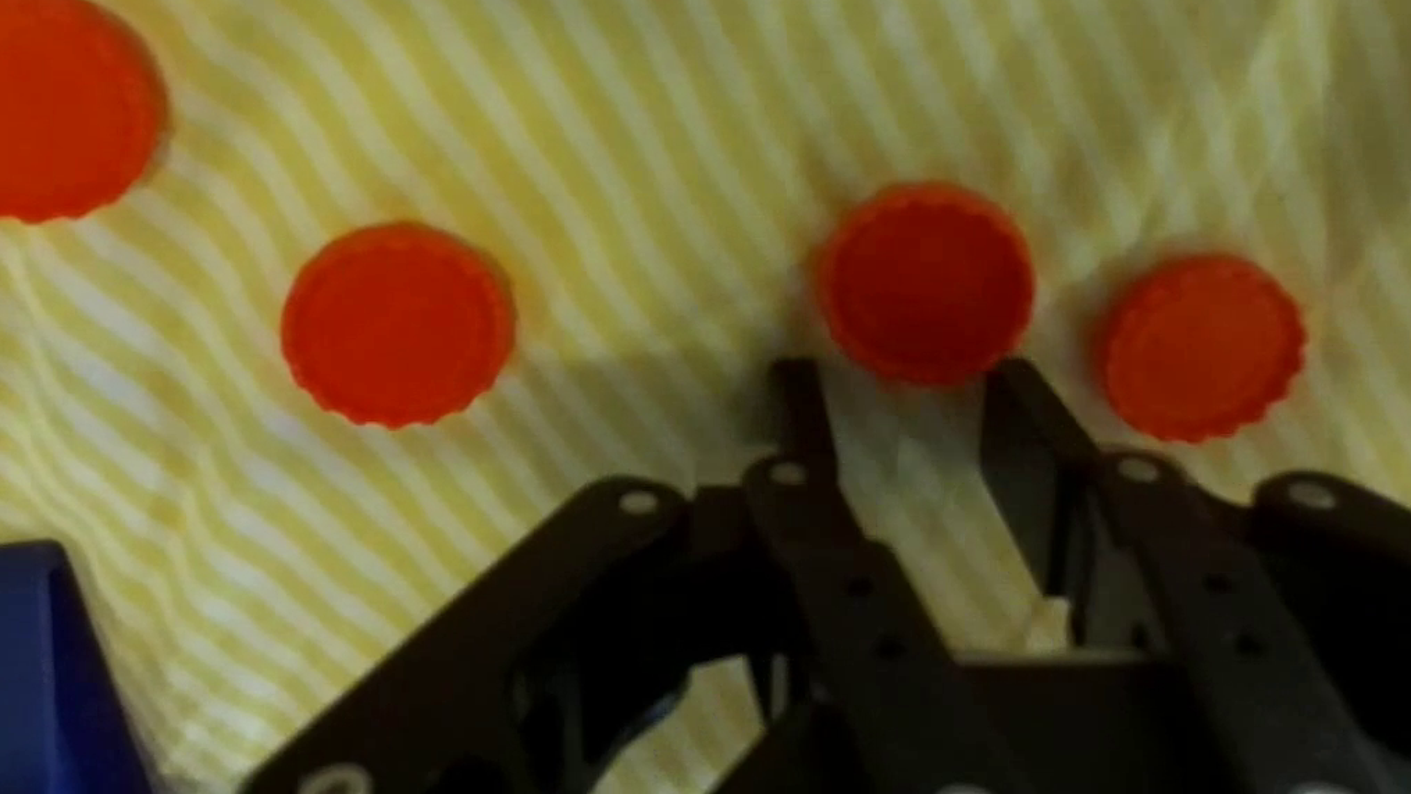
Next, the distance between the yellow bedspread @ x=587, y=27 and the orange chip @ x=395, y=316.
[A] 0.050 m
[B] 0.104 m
A
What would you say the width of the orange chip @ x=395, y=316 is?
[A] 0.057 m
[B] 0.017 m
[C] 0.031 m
C
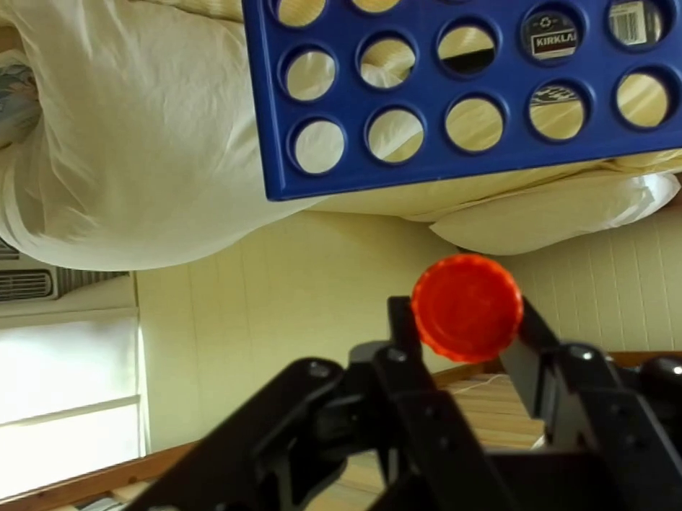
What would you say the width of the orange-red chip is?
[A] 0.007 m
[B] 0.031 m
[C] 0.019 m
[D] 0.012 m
B
